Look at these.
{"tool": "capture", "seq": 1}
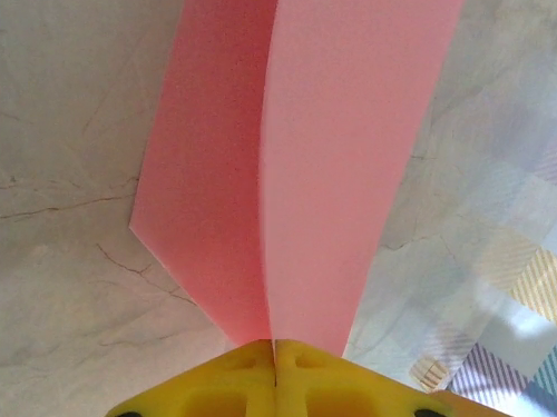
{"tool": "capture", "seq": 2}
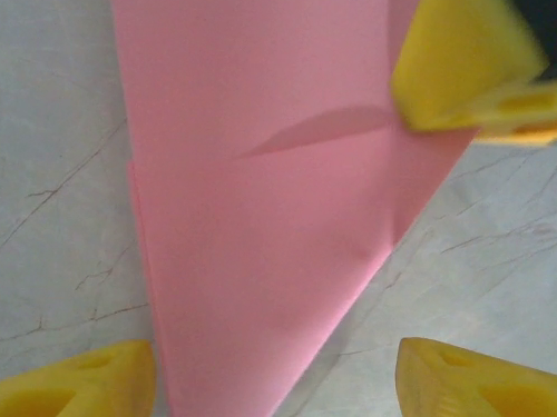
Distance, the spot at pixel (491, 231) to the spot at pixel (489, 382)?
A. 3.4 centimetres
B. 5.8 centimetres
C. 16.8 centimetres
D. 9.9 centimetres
D. 9.9 centimetres
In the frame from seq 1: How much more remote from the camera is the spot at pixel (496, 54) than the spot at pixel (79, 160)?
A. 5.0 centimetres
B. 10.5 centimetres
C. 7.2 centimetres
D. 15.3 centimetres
B. 10.5 centimetres
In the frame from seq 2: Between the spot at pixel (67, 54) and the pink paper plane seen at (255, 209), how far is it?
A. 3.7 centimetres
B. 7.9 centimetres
B. 7.9 centimetres
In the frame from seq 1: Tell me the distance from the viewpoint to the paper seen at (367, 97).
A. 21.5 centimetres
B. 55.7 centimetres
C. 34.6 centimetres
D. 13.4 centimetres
D. 13.4 centimetres
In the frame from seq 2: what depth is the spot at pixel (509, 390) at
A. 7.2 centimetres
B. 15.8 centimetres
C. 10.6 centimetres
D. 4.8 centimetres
A. 7.2 centimetres
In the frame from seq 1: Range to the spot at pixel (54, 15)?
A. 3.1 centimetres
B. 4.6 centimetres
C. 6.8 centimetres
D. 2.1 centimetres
C. 6.8 centimetres
